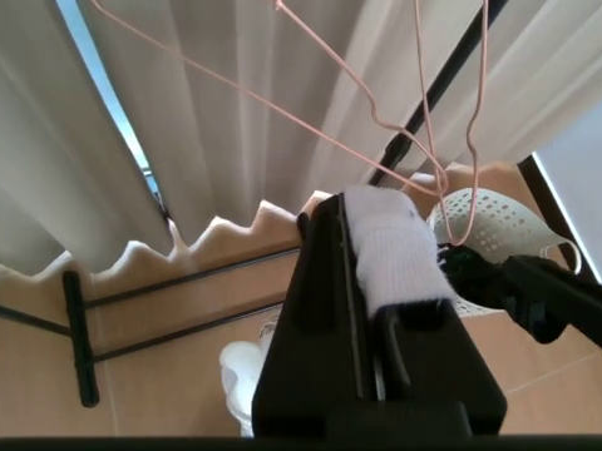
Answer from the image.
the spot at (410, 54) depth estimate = 83.3 cm
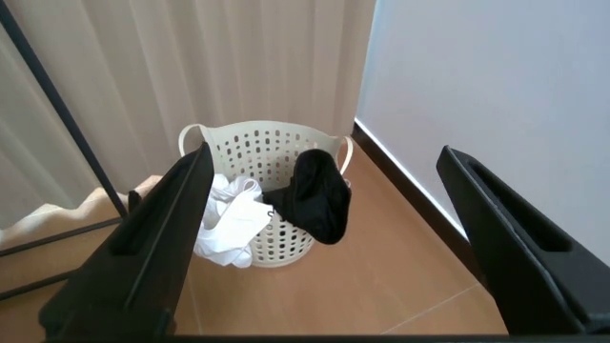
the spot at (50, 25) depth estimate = 76.7 cm
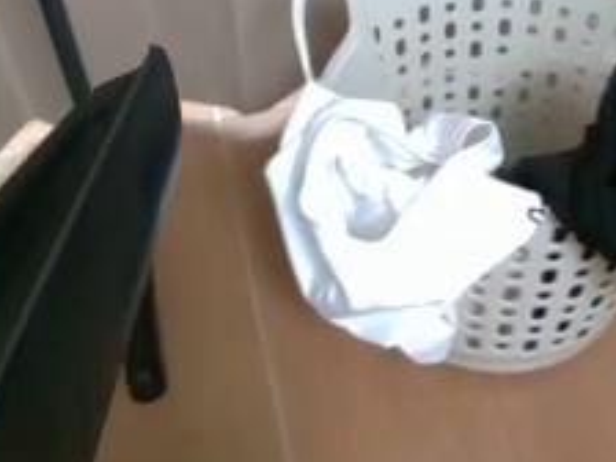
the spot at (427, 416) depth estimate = 102.8 cm
